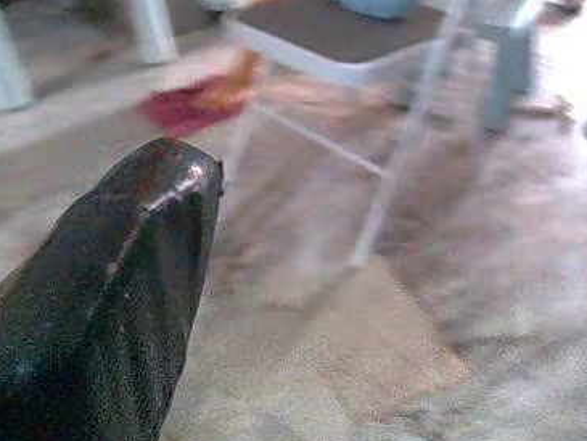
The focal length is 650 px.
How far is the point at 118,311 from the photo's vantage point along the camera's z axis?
7.0cm

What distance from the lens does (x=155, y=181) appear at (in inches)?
3.27

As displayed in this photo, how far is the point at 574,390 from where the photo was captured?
3.304 ft

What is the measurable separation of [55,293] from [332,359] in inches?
41.49

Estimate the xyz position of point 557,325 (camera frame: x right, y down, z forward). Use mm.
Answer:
(456, 183, 1106)

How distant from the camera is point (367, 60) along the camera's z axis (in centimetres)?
106.5

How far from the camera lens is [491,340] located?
3.600 ft

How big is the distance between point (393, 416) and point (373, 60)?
0.563 m

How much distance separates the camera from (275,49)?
1.147 metres

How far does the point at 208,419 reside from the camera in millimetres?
1030

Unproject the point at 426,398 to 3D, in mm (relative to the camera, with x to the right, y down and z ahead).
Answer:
(208, 273, 1023)

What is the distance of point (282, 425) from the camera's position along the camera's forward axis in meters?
1.013

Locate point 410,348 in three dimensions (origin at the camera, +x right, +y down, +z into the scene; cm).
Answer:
(19.7, 21.1, 109.8)

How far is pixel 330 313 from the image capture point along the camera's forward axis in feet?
3.853

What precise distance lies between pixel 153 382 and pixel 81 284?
0.020 metres
